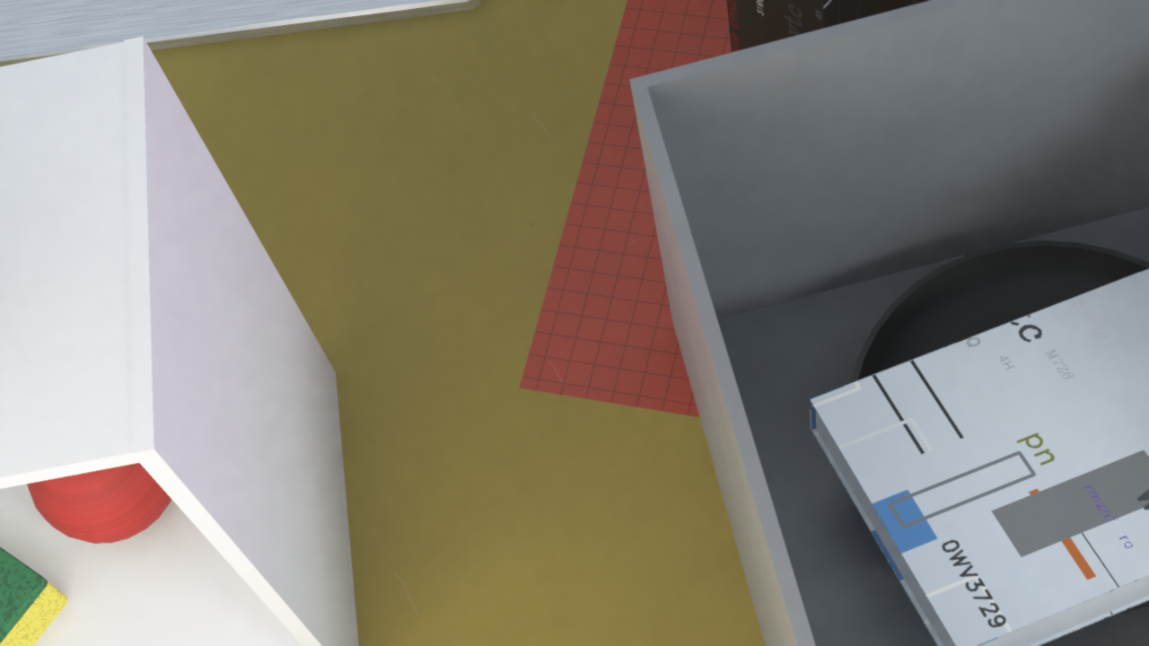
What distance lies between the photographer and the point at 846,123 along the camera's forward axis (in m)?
0.783

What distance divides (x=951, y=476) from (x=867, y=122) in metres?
0.163

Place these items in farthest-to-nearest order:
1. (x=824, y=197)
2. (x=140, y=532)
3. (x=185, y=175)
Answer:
(x=140, y=532) → (x=824, y=197) → (x=185, y=175)

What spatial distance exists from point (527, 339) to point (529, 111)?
0.148 m

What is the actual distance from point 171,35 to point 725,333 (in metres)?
0.392

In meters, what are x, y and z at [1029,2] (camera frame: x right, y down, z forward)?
(0.192, -0.136, 0.734)

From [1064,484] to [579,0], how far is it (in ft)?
1.429

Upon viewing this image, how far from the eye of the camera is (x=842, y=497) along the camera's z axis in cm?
86.1

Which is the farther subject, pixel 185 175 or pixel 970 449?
pixel 970 449

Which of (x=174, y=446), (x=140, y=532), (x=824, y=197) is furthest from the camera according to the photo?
(x=140, y=532)

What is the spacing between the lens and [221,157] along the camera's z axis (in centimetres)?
101.3

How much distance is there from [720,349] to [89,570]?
0.398 m

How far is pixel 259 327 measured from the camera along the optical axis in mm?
780

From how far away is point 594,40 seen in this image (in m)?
1.017

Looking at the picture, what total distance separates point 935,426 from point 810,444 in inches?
4.15

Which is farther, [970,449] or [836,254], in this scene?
[836,254]

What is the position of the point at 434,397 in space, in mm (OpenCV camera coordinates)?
(-74, 40, 921)

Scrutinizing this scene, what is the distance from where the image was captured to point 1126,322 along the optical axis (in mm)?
804

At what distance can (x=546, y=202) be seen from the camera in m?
0.969

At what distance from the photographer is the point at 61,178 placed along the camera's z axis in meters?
0.650

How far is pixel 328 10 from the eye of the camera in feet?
3.408

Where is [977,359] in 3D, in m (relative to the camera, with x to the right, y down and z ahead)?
(0.186, 0.017, 0.802)
